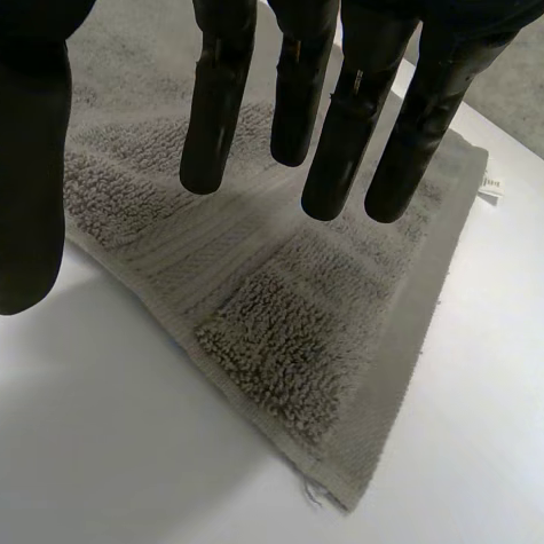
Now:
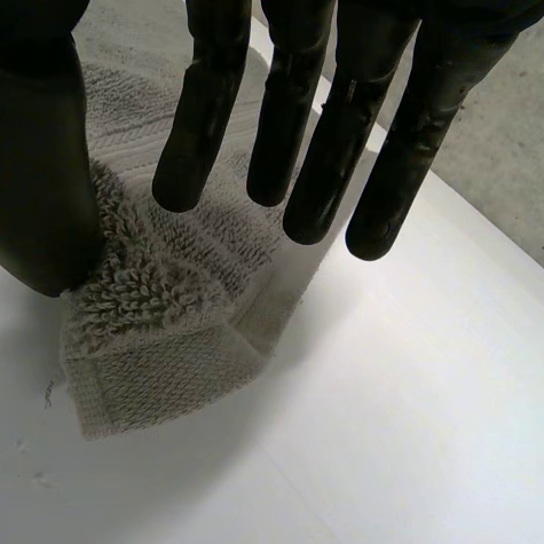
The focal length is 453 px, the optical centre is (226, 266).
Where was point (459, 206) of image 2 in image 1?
out of view
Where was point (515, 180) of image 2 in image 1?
out of view
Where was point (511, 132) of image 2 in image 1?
out of view
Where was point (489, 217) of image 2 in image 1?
out of view
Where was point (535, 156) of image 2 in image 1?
out of view
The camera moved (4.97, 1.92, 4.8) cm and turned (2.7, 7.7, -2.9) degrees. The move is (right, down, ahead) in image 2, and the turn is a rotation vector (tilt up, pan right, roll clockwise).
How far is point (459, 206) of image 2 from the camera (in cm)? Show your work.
Match in image 1: out of view, so can't triangulate
Depth by eye ≈ 51.0 cm
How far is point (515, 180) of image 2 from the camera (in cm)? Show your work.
Match in image 1: out of view, so can't triangulate
Depth by eye ≈ 53.0 cm
